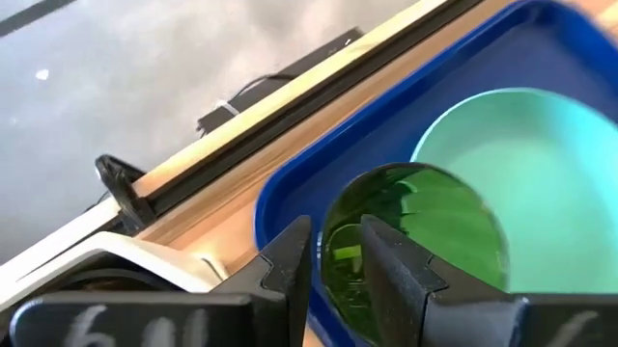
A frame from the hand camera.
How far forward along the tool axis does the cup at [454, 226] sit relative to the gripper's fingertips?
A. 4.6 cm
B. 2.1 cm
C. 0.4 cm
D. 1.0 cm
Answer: A. 4.6 cm
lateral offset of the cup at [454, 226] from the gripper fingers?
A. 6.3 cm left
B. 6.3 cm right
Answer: B. 6.3 cm right
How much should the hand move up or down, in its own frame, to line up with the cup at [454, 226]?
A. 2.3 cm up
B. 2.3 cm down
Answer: B. 2.3 cm down
